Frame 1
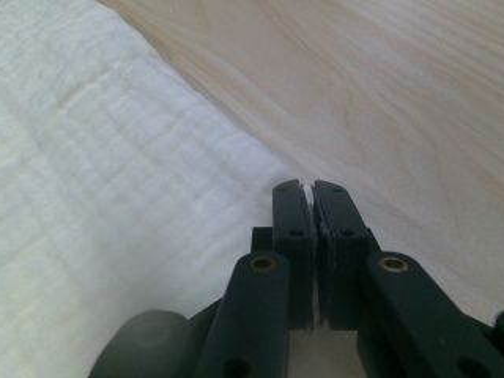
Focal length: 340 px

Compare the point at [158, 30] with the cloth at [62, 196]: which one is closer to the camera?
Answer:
Should be the cloth at [62, 196].
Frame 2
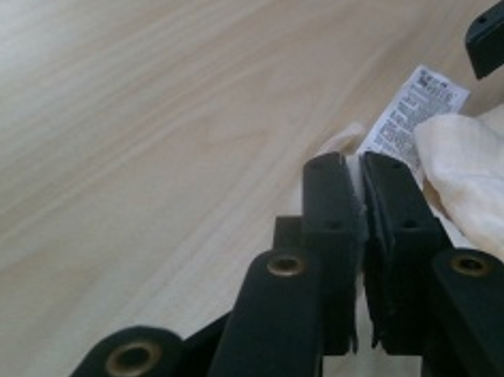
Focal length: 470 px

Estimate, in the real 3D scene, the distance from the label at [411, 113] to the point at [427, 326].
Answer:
Roughly 0.142m in a straight line.
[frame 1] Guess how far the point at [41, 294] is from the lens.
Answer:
Roughly 0.120m.
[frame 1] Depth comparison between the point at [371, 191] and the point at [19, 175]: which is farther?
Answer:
The point at [19, 175], it's more distant.
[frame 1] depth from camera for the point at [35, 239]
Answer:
It's 0.130m away.
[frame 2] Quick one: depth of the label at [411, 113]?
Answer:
Depth: 0.197m.
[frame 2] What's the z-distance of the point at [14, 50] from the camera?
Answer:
Maybe 0.202m.
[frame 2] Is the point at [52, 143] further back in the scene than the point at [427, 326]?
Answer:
Yes
